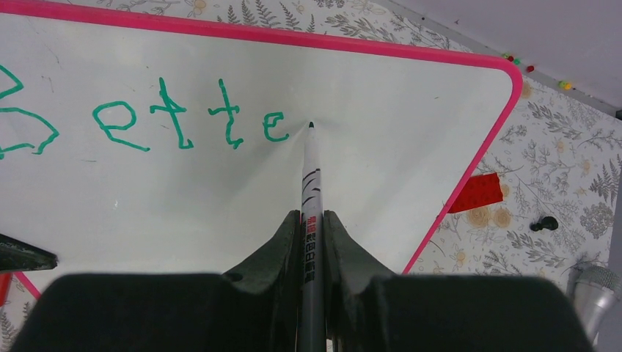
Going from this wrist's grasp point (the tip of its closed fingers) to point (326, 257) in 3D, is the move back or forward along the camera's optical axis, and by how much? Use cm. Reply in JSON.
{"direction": "back", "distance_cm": 4.2}

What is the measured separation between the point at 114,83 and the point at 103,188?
78 mm

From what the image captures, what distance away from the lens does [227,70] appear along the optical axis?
167 mm

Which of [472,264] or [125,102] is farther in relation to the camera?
[472,264]

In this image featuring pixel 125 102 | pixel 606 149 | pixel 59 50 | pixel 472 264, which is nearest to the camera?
pixel 59 50

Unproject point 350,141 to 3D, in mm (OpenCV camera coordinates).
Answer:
(24, -25, 209)

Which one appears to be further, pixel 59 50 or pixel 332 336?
pixel 59 50

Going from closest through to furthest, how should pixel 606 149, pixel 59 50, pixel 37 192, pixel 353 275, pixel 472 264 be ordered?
pixel 353 275
pixel 59 50
pixel 37 192
pixel 472 264
pixel 606 149

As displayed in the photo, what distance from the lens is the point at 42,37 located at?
0.144 m

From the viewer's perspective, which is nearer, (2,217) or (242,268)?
(242,268)

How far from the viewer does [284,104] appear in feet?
0.606

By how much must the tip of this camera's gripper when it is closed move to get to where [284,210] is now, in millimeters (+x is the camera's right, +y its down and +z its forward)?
(-22, 5, 94)

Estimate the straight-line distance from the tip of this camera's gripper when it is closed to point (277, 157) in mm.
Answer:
72

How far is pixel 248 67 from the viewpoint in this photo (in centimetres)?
16.7

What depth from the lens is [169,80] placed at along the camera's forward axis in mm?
166

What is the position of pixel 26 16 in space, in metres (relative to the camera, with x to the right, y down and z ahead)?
(-0.126, -0.072, 0.138)

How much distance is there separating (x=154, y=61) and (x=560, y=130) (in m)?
0.574

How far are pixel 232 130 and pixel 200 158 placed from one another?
2.9 cm

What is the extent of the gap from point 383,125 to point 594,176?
49.9 centimetres

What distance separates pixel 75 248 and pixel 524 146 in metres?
0.560

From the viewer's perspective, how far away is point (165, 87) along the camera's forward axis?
0.168 meters

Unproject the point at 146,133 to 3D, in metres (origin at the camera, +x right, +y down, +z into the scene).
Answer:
(-0.098, -0.027, 0.184)

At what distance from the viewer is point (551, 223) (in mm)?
451

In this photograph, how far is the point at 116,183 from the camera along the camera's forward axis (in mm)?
205

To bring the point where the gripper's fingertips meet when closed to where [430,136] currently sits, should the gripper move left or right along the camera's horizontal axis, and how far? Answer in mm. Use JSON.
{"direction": "right", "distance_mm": 80}

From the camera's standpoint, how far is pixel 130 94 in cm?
16.8

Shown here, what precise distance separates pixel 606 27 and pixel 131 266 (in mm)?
600
